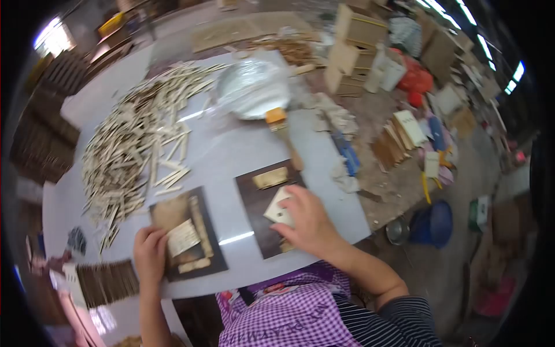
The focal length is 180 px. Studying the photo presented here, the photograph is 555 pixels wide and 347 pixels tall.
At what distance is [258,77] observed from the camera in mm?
404

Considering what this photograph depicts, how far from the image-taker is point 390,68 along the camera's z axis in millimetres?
437

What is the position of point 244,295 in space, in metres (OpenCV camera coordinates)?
(-0.071, 0.296, 0.371)

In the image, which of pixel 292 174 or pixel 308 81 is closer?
pixel 292 174

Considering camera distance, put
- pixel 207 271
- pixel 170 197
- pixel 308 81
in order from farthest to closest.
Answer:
pixel 308 81, pixel 170 197, pixel 207 271

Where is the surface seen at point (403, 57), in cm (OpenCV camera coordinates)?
(51.3, -47.0, 42.8)

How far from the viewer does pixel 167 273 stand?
0.312 meters

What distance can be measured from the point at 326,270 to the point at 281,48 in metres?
0.772

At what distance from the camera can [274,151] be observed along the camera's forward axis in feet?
1.362

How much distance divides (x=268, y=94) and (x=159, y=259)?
450 millimetres

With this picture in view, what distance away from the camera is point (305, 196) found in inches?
12.76

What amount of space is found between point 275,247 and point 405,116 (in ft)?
1.391

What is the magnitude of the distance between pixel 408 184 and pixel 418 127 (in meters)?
0.190

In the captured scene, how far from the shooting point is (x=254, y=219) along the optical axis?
0.363m

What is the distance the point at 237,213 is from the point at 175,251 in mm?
170

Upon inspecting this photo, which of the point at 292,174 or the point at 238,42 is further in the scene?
the point at 238,42

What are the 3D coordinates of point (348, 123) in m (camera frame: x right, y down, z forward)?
(0.211, -0.149, 0.444)

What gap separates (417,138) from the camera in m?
0.300

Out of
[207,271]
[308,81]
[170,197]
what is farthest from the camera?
[308,81]

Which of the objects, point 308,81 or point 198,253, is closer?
point 198,253

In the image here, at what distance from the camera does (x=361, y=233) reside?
1.218ft

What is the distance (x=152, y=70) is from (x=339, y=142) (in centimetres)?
78.5

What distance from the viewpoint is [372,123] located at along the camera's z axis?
476 mm
